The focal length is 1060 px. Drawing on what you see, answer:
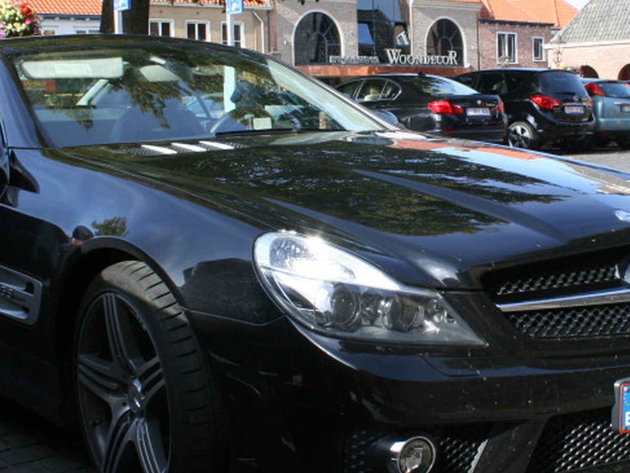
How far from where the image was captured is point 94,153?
3568 millimetres

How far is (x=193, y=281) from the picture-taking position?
2807 millimetres

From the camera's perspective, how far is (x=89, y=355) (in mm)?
3221

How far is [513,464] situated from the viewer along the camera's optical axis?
260 cm

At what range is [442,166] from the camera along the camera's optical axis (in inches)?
136

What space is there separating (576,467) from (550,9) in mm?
68911

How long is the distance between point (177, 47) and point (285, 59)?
1832 inches

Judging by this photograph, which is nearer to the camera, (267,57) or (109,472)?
(109,472)

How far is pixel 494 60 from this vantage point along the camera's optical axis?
204 ft

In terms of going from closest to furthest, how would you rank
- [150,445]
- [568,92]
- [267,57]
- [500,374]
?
[500,374] < [150,445] < [267,57] < [568,92]

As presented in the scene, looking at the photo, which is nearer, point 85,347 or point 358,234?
point 358,234

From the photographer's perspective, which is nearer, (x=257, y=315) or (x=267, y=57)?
(x=257, y=315)

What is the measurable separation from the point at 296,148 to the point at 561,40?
58337 mm

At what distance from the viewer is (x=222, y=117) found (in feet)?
13.1

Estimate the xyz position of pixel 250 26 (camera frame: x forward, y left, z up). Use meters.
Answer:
(51.54, 3.13, 10.22)

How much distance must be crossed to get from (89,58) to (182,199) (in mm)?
1389

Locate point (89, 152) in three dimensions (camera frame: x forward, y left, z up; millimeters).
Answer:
(3577, 739, 280)

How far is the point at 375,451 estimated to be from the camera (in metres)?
2.52

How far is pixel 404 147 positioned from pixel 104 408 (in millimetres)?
1382

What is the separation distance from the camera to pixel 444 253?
8.70 ft

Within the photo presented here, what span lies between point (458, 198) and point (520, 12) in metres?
66.0

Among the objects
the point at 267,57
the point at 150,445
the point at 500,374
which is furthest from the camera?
the point at 267,57

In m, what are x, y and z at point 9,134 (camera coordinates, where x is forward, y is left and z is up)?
(3.78, 1.06, 0.36)
